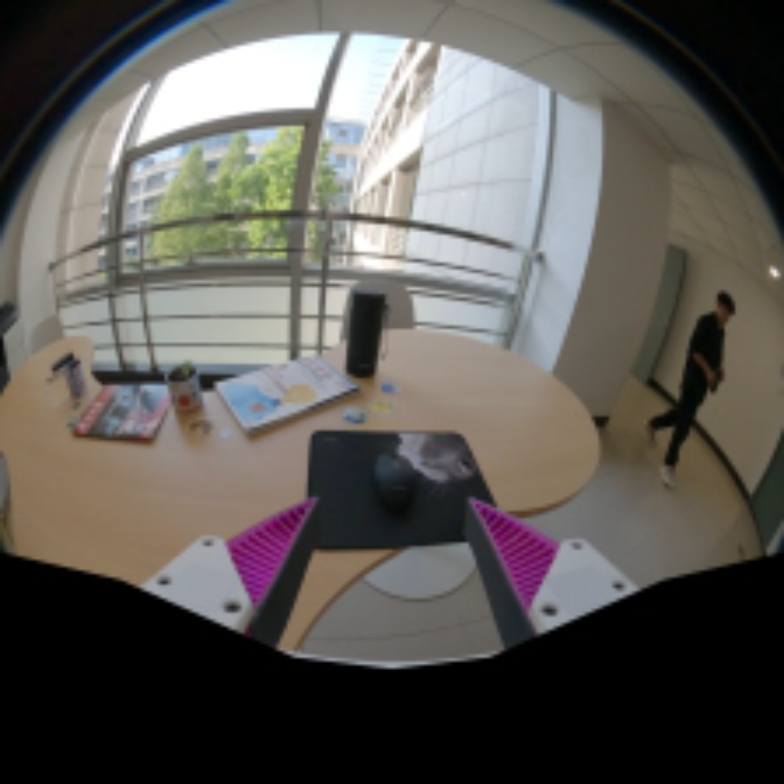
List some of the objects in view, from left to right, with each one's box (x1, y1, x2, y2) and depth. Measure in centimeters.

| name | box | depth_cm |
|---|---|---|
| small patterned can | [164, 371, 203, 413] | 49.9 |
| black mouse pad | [308, 430, 494, 550] | 46.1 |
| gray chair | [340, 280, 416, 340] | 149.0 |
| small blue object | [343, 406, 368, 424] | 61.9 |
| black cylindrical speaker | [346, 290, 385, 378] | 68.3 |
| black computer mouse | [374, 455, 416, 511] | 43.9 |

